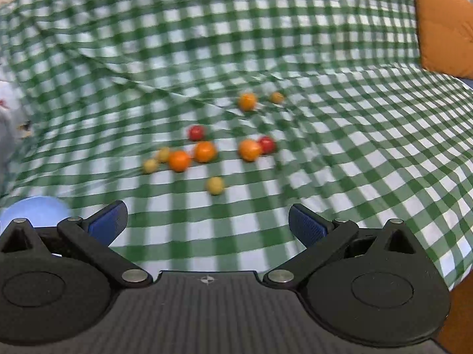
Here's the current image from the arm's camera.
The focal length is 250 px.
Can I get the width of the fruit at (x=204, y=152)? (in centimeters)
Roughly 4.0 centimeters.

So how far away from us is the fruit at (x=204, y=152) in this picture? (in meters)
Roughly 0.418 meters.

